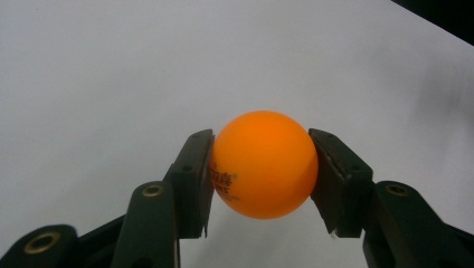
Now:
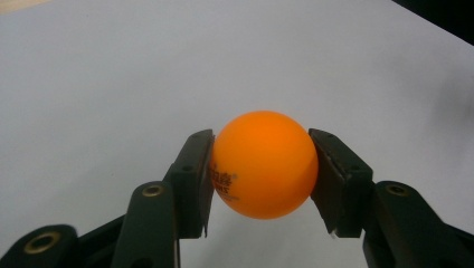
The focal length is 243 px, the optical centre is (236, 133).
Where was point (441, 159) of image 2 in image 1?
[425, 154]
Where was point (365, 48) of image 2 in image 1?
[345, 40]
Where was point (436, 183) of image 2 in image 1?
[421, 181]
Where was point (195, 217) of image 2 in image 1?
on the gripper
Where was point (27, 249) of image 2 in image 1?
on the gripper
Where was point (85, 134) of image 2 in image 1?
[30, 146]
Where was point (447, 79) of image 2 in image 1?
[429, 71]
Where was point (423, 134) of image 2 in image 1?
[406, 129]
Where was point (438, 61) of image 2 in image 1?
[420, 53]
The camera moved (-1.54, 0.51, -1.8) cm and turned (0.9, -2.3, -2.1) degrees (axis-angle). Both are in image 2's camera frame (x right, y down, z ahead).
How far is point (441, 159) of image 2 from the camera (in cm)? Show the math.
In image 1: (425, 154)
Lens distortion: small
Without the rotation = (425, 154) rotated by (-0.9, 2.3, 2.1) degrees = (441, 166)
Disparity in y = 166 - 159 = 7 px, too small to triangulate
Depth by eye ≈ 24.0 cm
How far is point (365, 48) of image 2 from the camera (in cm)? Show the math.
In image 1: (345, 40)
Lens distortion: small
Without the rotation = (345, 40) rotated by (-0.9, 2.3, 2.1) degrees = (360, 47)
Disparity in x = 360 - 365 = -5 px, too small to triangulate
Depth by eye ≈ 31.3 cm
